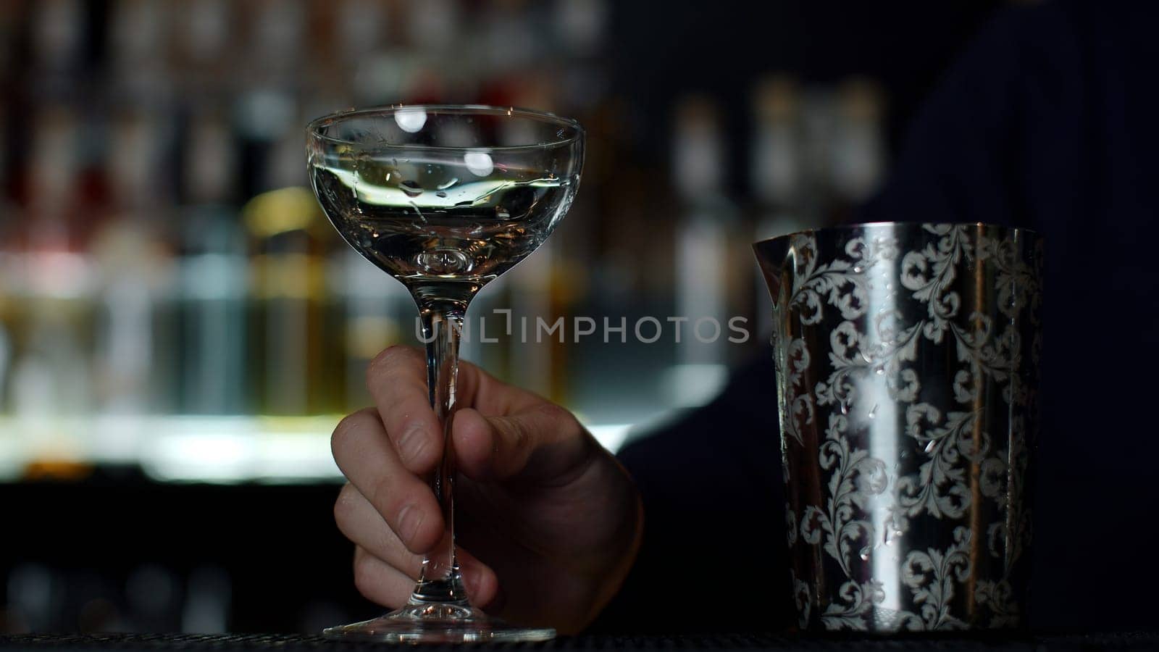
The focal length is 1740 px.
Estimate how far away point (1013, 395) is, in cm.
57.0
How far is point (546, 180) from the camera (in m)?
0.620
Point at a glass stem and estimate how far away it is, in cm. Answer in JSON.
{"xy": [443, 478], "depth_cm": 61.4}
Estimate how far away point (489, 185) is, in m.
0.608
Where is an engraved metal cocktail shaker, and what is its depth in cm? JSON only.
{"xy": [907, 421], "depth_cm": 56.1}
